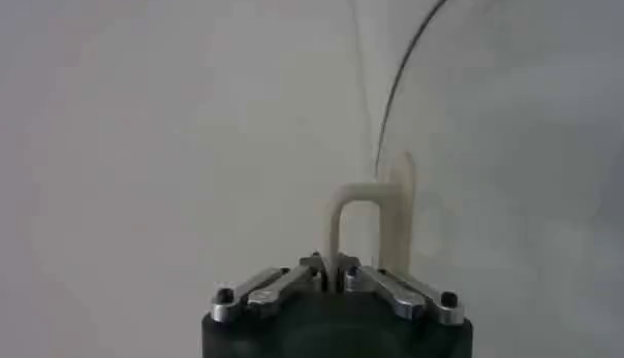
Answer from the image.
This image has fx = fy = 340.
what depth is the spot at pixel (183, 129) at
~44.3 centimetres.
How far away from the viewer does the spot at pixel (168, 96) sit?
~43.8 centimetres.
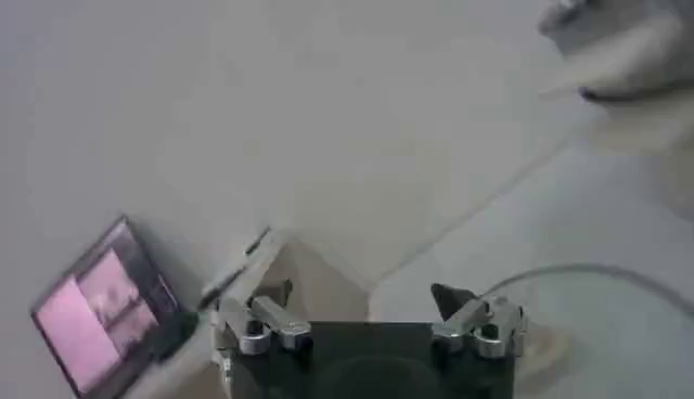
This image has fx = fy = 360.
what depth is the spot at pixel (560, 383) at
~28.2 centimetres.
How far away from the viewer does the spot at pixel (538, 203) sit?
~48.4 centimetres.
